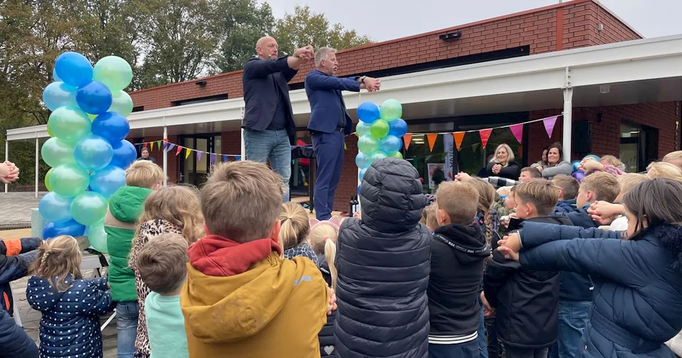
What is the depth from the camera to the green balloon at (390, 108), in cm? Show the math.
Edge pixels: (379, 110), (402, 110)
Physical span across the line of sight ≈ 31.5 cm
Span in the image = 402 - 379 = 23 px
Focal length ≈ 440 px
Distance = focal length * physical span / span in the image = 440 * 31.5 / 23 = 602.6 cm
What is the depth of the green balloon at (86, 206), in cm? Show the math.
Edge pixels: (70, 208), (107, 208)
Physical span across the line of sight ≈ 32.3 cm
Span in the image = 107 - 70 = 37 px
Distance = focal length * physical span / span in the image = 440 * 32.3 / 37 = 384.1 cm
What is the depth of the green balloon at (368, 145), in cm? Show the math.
Edge pixels: (357, 145), (379, 145)
Physical span across the line of sight ≈ 29.9 cm
Span in the image = 379 - 357 = 22 px
Distance = focal length * physical span / span in the image = 440 * 29.9 / 22 = 598.0 cm
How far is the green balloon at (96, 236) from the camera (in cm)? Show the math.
Edge pixels: (94, 223), (104, 253)
Physical span across the line of sight ≈ 27.1 cm
Span in the image = sqrt((104 - 94)^2 + (253 - 223)^2) = 32 px
Distance = focal length * physical span / span in the image = 440 * 27.1 / 32 = 372.6 cm
